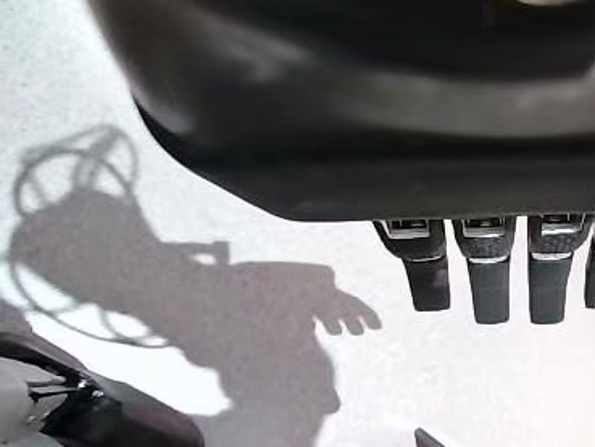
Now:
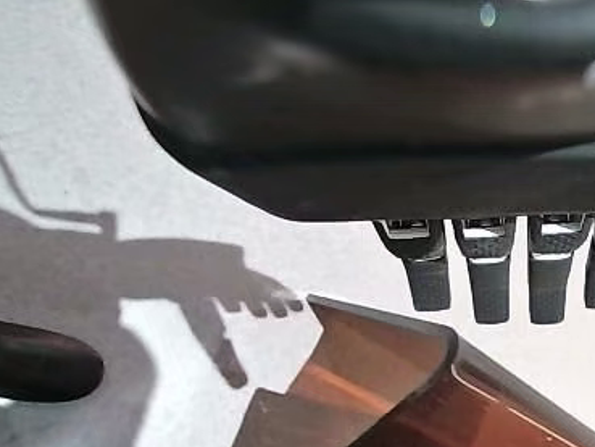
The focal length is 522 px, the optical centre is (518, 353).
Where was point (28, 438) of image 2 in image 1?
out of view
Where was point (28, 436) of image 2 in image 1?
out of view
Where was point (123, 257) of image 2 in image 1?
[265, 350]
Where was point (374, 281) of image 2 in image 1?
[484, 428]
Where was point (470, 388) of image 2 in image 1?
out of view
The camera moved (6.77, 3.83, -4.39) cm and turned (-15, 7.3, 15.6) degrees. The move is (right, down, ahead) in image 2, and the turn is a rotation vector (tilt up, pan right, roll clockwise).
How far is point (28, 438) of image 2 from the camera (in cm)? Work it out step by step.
Match in image 1: out of view, so can't triangulate
Depth ≈ 45.5 cm
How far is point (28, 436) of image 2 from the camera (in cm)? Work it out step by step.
Match in image 1: out of view, so can't triangulate
Depth ≈ 45.5 cm
